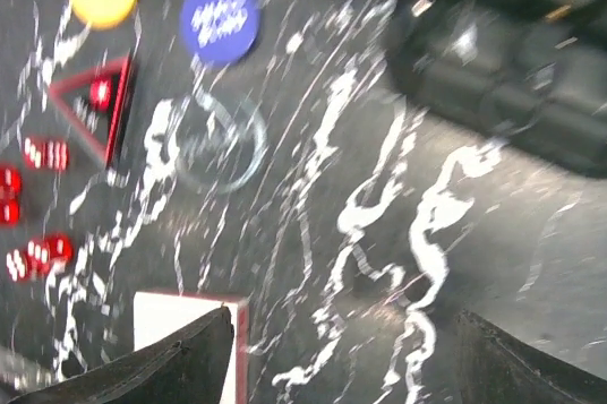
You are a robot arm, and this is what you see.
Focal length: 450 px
* **the yellow button sideways correction (m):** 0.144 to the left
* **the red-edged black triangle horizontal side vs hand:** left
* **gripper advance needed to reach the red-edged black triangle (m):** 0.156
* **the yellow button approach depth from fingertips (m):** 0.203
